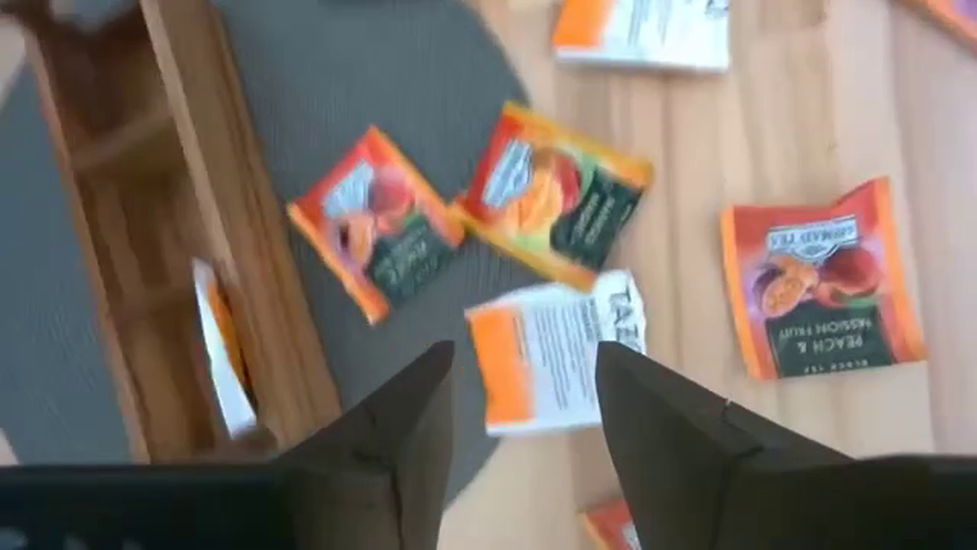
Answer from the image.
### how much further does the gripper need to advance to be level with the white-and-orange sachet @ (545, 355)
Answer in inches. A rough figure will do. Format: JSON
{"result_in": 4}

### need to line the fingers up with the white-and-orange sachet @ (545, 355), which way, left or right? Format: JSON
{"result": "right"}

